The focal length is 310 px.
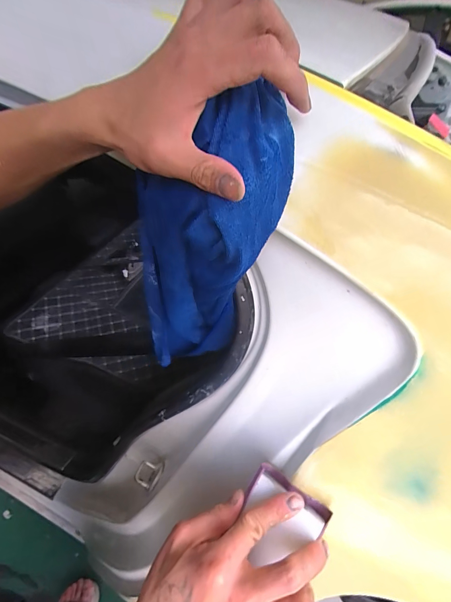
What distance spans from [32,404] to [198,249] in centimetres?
111.9

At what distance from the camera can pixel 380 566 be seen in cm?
28.3

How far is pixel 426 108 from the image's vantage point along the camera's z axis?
1113 millimetres

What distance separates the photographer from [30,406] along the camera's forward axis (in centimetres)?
106.8

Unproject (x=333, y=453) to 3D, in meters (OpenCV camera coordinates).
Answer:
(0.099, 0.141, 0.287)

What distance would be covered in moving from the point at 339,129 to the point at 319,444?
0.894 feet

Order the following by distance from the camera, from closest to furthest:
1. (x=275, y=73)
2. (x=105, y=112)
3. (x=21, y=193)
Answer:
(x=275, y=73)
(x=105, y=112)
(x=21, y=193)

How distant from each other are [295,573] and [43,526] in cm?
133.1

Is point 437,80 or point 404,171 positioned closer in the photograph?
point 404,171

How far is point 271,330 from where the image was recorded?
324 millimetres

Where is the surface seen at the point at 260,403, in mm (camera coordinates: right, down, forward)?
(39, 114, 348)

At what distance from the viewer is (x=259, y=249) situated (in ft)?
0.81

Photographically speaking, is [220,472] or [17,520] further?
[17,520]

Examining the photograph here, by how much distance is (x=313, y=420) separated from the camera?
0.31 meters

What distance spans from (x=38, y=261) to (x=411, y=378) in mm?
1092

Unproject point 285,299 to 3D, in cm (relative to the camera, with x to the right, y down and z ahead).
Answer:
(5.9, -0.1, 30.2)

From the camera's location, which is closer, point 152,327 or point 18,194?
point 18,194

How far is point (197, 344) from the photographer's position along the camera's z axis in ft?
1.35

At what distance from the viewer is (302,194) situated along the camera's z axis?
9.56 inches

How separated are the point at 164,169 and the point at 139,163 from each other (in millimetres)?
22

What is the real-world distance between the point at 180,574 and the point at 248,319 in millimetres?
222

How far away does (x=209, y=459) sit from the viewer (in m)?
0.38

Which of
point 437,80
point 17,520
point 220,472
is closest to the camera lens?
point 220,472
